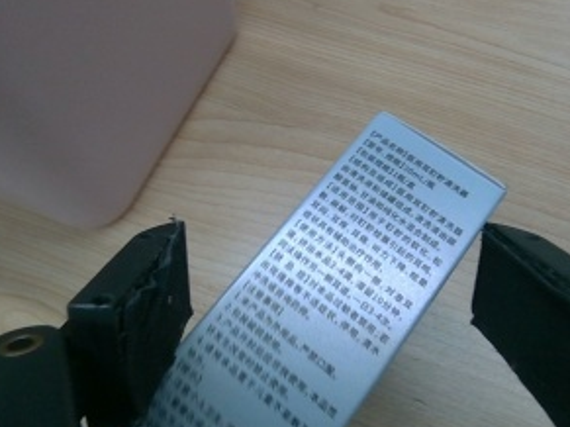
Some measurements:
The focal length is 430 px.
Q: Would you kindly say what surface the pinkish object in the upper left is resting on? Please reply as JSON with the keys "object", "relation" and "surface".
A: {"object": "pinkish object", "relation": "on", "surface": "light wooden surface"}
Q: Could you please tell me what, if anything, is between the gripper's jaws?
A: A silver box with printed text
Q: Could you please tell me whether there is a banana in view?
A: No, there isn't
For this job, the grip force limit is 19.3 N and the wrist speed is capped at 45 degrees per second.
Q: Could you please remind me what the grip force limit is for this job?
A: 19.3 N
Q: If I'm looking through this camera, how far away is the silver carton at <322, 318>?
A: 0.082 meters
